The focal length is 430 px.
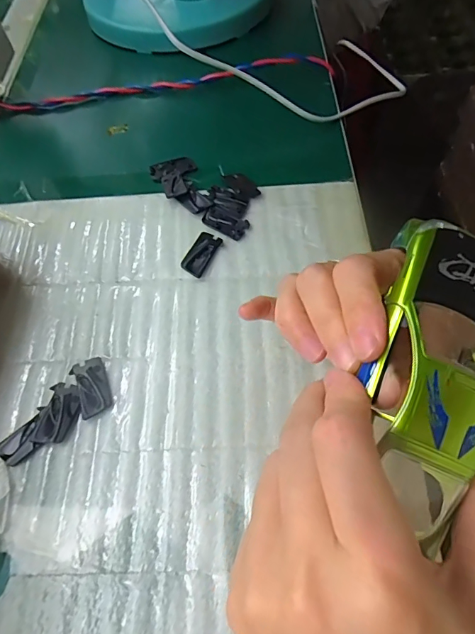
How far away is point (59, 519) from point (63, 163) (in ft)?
1.027

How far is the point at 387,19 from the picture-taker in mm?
1328

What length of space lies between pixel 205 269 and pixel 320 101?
214 mm

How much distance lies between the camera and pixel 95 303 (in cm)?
27.0

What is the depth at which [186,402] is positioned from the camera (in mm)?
234

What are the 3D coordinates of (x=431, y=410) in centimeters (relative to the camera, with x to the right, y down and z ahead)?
(6.2, 3.0, 13.6)

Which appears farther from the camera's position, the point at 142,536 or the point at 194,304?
the point at 194,304

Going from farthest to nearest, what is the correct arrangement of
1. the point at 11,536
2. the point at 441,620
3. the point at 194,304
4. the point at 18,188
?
1. the point at 18,188
2. the point at 194,304
3. the point at 11,536
4. the point at 441,620

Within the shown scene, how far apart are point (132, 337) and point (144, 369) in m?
0.023

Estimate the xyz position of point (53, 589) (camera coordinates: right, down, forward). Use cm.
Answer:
(-8.3, 12.3, 19.4)

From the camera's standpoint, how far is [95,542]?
20.2 centimetres

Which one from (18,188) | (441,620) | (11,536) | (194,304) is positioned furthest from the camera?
(18,188)

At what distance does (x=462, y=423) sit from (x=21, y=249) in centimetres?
28.3

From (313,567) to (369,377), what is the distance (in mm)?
63

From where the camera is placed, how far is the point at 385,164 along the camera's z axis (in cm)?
116.6

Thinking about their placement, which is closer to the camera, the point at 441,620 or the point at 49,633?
the point at 441,620

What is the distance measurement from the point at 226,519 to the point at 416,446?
0.107m

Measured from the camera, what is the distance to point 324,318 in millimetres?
168

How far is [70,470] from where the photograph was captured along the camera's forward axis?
0.724ft

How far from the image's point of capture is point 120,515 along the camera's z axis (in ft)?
0.681

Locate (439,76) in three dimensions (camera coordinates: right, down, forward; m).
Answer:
(0.572, -0.679, 1.212)

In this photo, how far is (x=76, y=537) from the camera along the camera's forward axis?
8.01 inches

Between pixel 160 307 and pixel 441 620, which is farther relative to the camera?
pixel 160 307
